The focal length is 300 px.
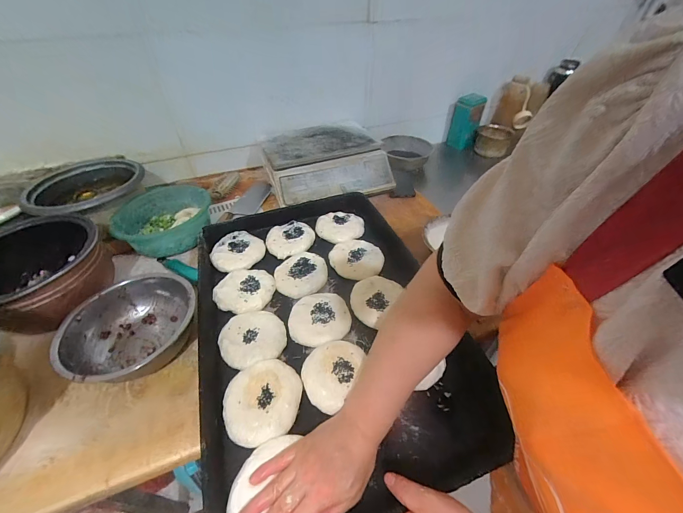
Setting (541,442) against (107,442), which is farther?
(107,442)

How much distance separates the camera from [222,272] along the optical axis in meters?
0.618

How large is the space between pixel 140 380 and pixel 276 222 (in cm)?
39.5

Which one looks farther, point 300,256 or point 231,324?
point 300,256

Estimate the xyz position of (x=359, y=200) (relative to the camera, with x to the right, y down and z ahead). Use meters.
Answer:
(0.043, -0.133, 0.706)

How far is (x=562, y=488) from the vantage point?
20.9 centimetres

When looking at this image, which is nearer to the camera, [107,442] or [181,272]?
[107,442]

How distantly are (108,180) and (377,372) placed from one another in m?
0.816

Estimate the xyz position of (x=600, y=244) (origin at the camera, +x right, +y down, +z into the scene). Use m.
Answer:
(0.167, -0.008, 0.192)

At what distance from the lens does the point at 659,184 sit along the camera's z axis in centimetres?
16.3

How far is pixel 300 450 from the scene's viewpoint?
36.4cm

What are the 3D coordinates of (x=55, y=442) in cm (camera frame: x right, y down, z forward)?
(-39.5, 25.6, 40.9)

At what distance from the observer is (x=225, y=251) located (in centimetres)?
63.2

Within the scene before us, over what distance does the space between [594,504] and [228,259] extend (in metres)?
0.607

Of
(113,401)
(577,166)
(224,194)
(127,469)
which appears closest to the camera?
(577,166)

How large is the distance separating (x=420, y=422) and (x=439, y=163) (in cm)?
77.9

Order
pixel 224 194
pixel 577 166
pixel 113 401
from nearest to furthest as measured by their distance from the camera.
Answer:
1. pixel 577 166
2. pixel 113 401
3. pixel 224 194

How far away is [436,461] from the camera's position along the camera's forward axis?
37.6cm

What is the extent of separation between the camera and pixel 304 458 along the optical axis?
35.4 centimetres

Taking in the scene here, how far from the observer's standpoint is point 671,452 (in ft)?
0.489

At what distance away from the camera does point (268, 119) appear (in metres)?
0.853

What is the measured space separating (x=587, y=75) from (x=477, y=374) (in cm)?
39.3

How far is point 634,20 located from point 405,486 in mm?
1613
